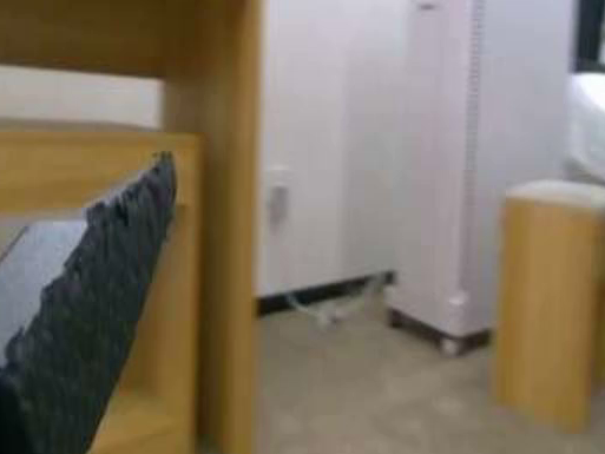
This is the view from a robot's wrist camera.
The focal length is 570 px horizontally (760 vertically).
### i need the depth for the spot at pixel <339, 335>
The depth is 159.0 cm.

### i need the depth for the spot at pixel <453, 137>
The depth is 135.2 cm.

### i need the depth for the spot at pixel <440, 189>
The depth is 140.6 cm.

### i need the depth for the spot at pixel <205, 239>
The depth is 103.7 cm.

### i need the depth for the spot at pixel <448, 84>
The depth is 134.7 cm.

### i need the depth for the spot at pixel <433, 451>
The depth is 106.6 cm.

